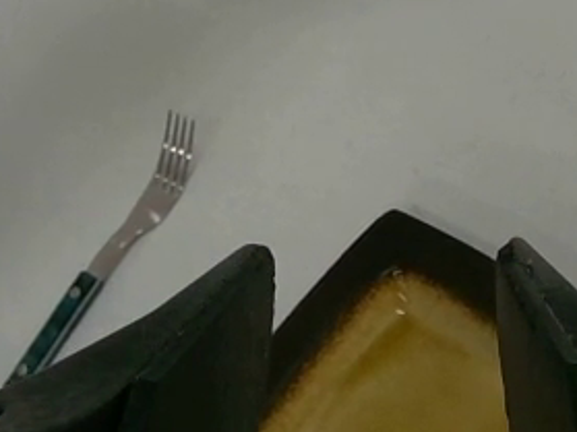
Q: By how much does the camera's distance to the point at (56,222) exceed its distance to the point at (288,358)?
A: 12.7 cm.
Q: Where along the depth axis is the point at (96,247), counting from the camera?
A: 47.6 cm.
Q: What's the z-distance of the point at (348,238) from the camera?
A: 40.3 cm.
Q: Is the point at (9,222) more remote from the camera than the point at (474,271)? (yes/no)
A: Yes.
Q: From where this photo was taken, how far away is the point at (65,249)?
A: 48.6 cm.
